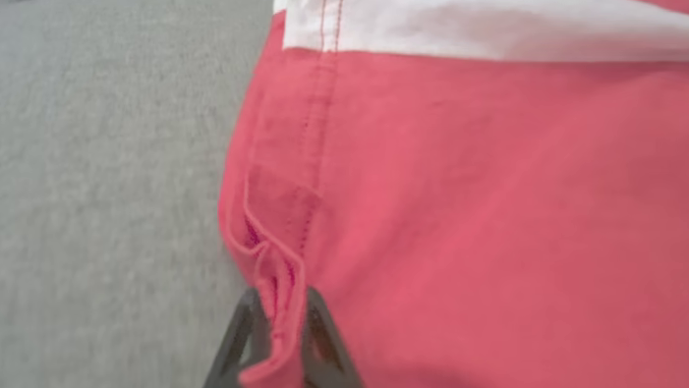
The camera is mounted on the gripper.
distance from camera to pixel 506,39 - 7 inches.
pixel 176,319 distance from viewpoint - 4 inches.
pixel 499,95 range from camera - 7 inches.
pixel 127,81 z-depth - 6 inches.
camera range to pixel 476,81 - 7 inches.
pixel 28,189 observed depth - 5 inches.
camera range to pixel 126,242 - 4 inches.
line length pixel 28,189 to pixel 476,81 - 6 inches.
